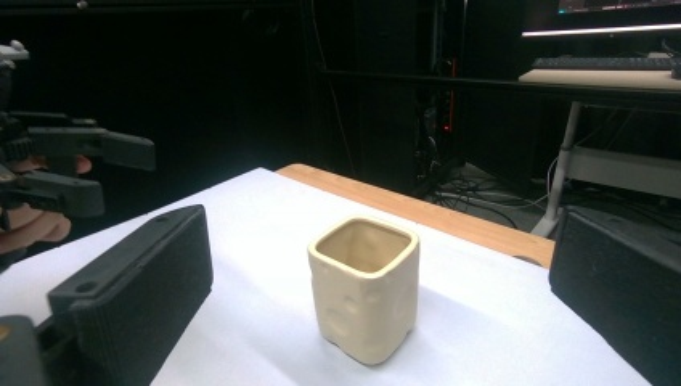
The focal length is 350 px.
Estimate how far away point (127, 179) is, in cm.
119.1
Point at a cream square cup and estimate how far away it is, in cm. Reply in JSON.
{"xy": [362, 256], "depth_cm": 36.7}
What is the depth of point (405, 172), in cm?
180.4
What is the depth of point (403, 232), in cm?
32.2
